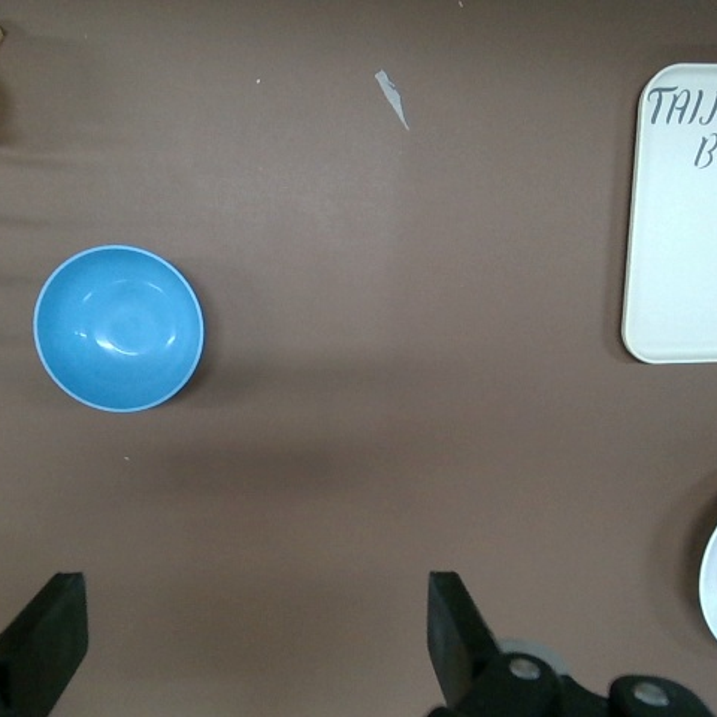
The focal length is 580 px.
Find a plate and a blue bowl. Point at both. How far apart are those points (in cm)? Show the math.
Plate: pixel (698, 257), depth ≈ 53.4 cm
Blue bowl: pixel (117, 321), depth ≈ 50.2 cm
Offset in the image plane ≈ 53.3 cm
Depth offset = 53.4 - 50.2 = 3.2 cm
Straight-line distance = √(offset in the image plane² + depth offset²) = √(53.3² + 3.2²) = 53.4 cm
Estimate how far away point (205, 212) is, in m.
0.502
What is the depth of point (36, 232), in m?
0.497
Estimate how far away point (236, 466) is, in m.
0.540
